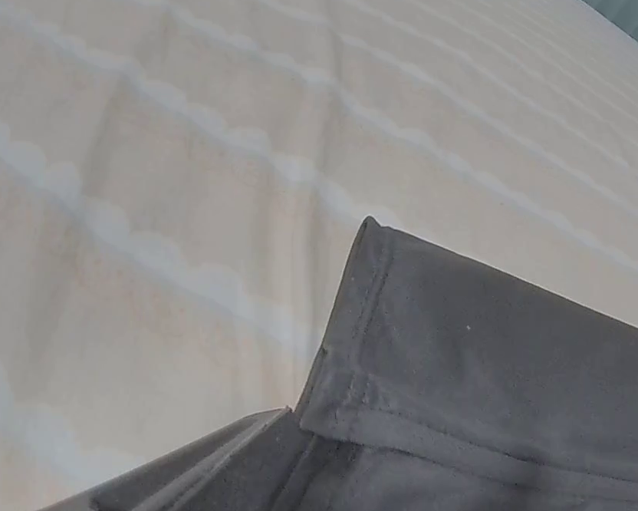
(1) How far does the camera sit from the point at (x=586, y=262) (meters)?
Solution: 0.221 meters.
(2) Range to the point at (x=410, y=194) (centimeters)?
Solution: 22.1 centimeters.
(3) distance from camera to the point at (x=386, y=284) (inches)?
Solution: 6.5 inches.
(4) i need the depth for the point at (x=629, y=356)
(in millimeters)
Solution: 170 millimeters.
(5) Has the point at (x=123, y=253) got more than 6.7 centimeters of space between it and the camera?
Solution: Yep.
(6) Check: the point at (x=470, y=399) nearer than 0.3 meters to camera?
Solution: Yep.
